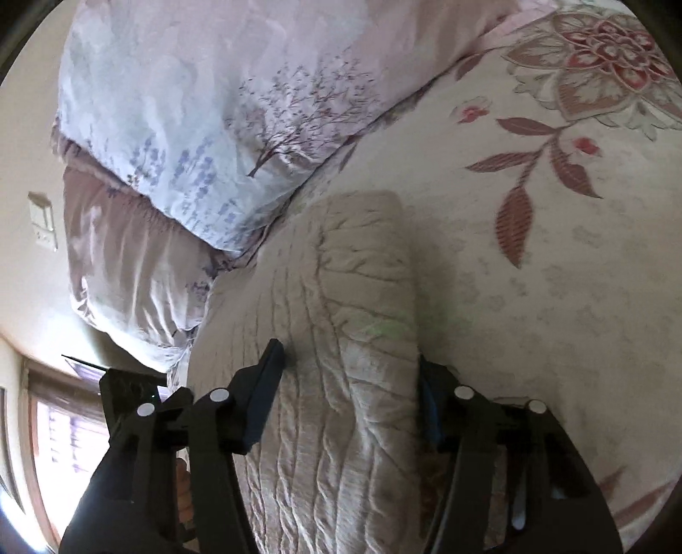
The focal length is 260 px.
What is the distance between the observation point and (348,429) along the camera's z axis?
84 millimetres

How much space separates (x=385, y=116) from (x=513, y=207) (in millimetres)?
139

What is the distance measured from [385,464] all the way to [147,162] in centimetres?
30.0

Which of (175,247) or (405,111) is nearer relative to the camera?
(405,111)

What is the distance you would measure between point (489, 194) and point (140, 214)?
379 mm

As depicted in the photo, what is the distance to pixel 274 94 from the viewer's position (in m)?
0.15

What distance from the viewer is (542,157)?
8.8 centimetres

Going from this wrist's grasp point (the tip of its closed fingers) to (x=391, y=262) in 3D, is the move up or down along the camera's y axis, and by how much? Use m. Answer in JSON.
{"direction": "up", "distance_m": 0.042}

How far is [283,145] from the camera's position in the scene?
195 millimetres

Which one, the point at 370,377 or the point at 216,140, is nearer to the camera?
the point at 370,377

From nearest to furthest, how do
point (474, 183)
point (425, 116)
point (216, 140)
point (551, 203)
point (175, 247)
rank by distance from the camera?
point (551, 203)
point (474, 183)
point (425, 116)
point (216, 140)
point (175, 247)

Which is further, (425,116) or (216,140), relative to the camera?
(216,140)

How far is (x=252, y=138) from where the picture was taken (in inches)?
7.23

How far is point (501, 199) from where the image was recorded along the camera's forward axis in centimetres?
10.3

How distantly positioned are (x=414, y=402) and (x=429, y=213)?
0.10m

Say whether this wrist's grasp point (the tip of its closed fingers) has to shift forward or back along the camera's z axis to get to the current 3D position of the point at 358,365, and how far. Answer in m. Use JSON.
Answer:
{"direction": "back", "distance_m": 0.039}

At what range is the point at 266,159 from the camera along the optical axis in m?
0.20

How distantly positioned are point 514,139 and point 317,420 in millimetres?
162

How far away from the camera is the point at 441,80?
149mm

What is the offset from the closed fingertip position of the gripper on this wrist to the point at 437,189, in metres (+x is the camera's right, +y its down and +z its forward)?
(0.053, -0.085, 0.004)

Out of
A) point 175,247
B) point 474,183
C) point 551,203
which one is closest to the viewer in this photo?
point 551,203

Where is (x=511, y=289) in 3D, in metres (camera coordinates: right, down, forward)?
(0.070, 0.005, 0.090)

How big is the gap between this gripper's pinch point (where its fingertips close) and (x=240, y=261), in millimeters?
234

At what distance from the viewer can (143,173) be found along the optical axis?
205mm

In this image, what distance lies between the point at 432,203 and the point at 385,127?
0.312 ft

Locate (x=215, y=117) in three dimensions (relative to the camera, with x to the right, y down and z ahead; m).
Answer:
(-0.097, -0.124, 0.160)

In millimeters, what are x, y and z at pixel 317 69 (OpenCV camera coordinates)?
(-16, -140, 137)
